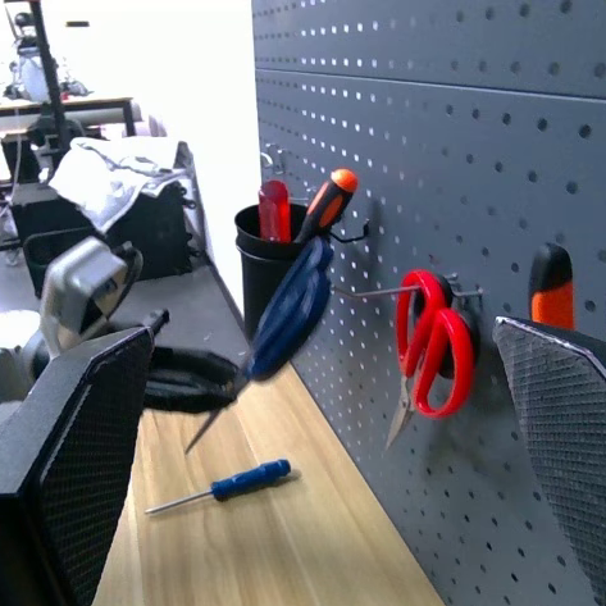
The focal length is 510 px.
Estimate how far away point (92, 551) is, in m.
0.07
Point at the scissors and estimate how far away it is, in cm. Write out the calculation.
Position in the image: (290, 319)
Edge pixels: (255, 379), (330, 248)
Size in pixels = √((330 - 255)² + (379 - 248)²) = 151 px
Actual size ≈ 11.3 cm
Distance from the camera = focal length × actual size / size in pixels = 510 × 11.3 / 151 = 38.2 cm
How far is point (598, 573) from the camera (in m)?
0.07
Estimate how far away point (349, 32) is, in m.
0.39
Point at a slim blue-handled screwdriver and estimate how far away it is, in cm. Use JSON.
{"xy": [264, 474], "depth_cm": 52.6}
